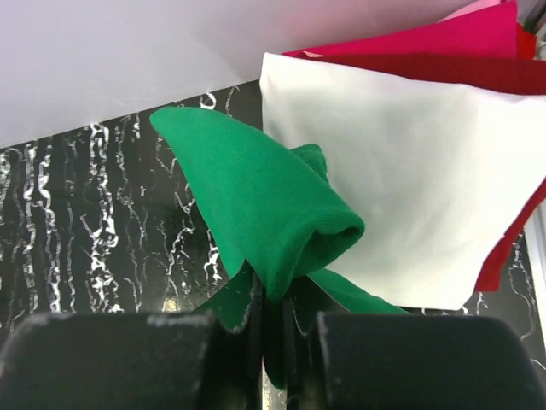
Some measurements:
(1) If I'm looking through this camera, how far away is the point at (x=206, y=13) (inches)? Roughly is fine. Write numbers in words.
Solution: Thirteen inches.
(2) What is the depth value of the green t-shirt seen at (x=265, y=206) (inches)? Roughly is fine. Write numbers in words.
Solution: Five inches.
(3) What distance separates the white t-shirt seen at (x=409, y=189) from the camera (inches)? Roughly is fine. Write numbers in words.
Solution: Eleven inches.
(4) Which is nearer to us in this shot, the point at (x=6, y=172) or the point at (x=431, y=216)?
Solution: The point at (x=431, y=216).
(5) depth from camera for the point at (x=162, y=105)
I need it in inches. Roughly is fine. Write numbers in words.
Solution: Twenty-one inches.
